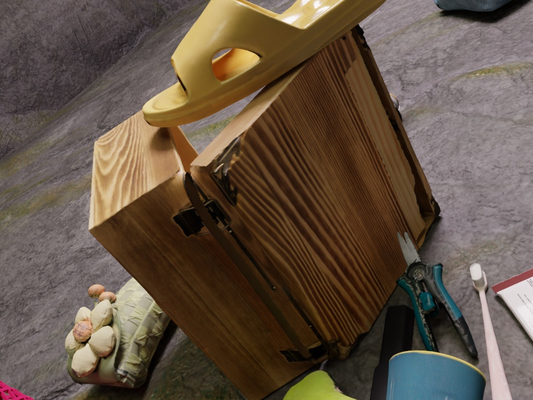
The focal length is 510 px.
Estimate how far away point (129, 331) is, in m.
0.632
